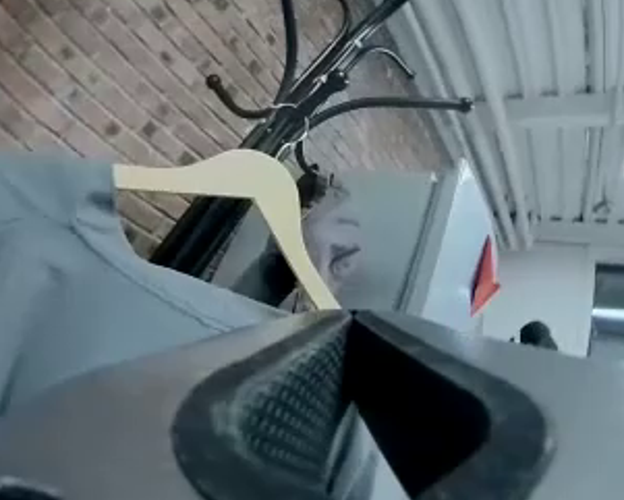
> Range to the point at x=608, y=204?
Estimated at 2098 millimeters.
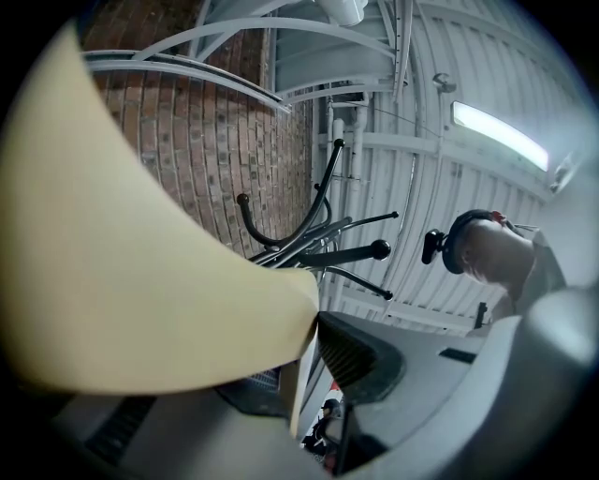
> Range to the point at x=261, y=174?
Estimated at 738 millimeters.
